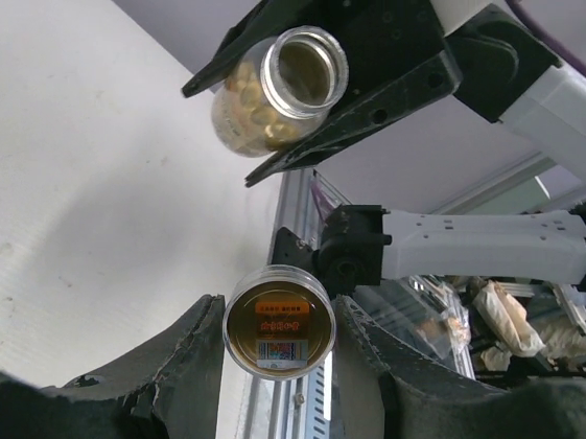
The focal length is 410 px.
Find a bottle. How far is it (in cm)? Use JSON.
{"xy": [281, 91], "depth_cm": 17.3}
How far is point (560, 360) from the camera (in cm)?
207.2
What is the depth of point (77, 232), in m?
0.344
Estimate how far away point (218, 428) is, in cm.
8.5
